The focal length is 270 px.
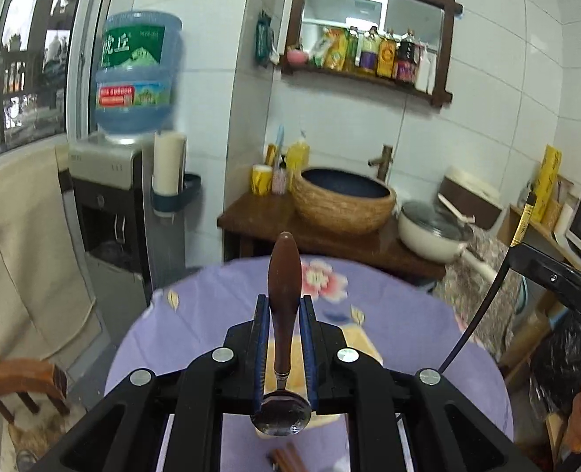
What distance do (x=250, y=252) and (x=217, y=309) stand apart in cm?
43.7

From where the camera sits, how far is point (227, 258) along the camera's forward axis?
1.052 metres

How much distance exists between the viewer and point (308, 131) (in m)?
1.136

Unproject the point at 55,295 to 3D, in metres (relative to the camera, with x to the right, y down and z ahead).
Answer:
(-0.850, 0.220, 0.685)

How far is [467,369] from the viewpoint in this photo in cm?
42.5

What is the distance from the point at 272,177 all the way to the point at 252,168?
0.319 feet

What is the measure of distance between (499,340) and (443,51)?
4.126 feet

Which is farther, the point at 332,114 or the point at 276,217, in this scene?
the point at 332,114

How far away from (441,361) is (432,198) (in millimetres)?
896

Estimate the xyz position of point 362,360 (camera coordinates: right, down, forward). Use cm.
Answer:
(2.3, 4.0, 7.8)

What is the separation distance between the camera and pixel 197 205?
0.951 meters

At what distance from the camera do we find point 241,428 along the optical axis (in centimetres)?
31.3

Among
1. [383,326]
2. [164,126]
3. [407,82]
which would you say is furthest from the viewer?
[407,82]

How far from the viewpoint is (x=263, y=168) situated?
111.3 cm

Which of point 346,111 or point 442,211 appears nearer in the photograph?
point 442,211

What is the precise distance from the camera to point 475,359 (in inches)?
17.71

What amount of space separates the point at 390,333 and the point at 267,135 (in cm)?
98.5

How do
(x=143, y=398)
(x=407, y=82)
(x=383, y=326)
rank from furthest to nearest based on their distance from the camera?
(x=407, y=82), (x=383, y=326), (x=143, y=398)

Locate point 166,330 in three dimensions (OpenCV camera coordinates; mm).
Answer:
(-226, 175, 437)

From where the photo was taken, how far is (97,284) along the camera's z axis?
0.861 metres

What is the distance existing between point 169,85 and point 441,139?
3.624 feet

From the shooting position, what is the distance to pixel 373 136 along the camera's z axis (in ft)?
3.570

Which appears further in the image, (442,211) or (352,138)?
(352,138)
